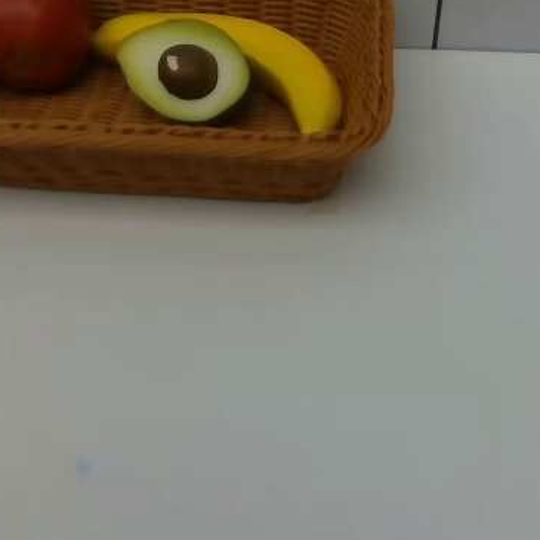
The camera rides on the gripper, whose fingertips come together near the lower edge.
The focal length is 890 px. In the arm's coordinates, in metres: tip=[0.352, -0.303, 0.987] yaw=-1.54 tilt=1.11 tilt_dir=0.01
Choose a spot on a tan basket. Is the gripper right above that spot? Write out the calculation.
Tan basket: at (90, 138)
Going straight down, the gripper lands: below the picture
Gap right in the picture ≈ -0.115 m
Gap up in the picture ≈ 0.334 m
Picture right, in the arm's axes = (cos(yaw), sin(yaw)) = (cos(-1.54), sin(-1.54)) = (0.031, -1.000)
Picture up, in the arm's axes = (-sin(yaw), cos(yaw)) = (1.000, 0.031)
Move = gap right · picture right + gap up · picture up = -0.115 · (0.031, -1.000) + 0.334 · (1.000, 0.031) = (0.330, 0.125) m
New position = tip + move = (0.352, -0.303) + (0.330, 0.125) = (0.682, -0.178) m
Length of the move = √(0.330² + 0.125²) = 0.353 m
Lined up (within 0.02 m)? 0.353 ≥ 0.02, so no
